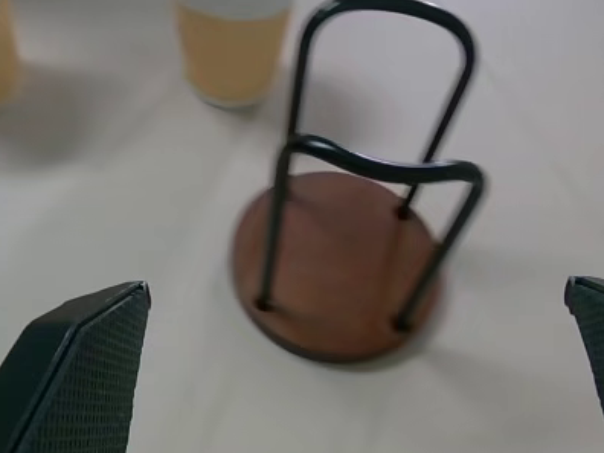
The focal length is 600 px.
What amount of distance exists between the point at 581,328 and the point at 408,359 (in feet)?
0.580

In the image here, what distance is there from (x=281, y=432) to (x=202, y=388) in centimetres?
3.8

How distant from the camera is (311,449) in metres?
0.246

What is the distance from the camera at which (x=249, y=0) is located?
0.939 feet

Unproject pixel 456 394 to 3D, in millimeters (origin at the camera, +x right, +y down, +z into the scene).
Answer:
(68, 74, 267)

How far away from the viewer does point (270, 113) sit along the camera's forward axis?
1.133 ft

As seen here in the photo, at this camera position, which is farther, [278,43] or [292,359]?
[278,43]

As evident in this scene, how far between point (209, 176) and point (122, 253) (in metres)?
0.063

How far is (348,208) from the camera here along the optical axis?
0.311 meters

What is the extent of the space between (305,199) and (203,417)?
0.392ft

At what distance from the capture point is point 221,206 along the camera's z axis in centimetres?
30.7

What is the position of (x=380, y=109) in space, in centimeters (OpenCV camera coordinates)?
(4.6, -6.9, 35.5)

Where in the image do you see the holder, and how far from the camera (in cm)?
(357, 200), 31.4 cm

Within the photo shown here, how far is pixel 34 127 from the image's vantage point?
31.9cm

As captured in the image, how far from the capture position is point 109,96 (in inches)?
13.25

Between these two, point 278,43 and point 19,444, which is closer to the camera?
point 19,444

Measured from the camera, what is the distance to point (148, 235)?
0.291 m

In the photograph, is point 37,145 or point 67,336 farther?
point 37,145
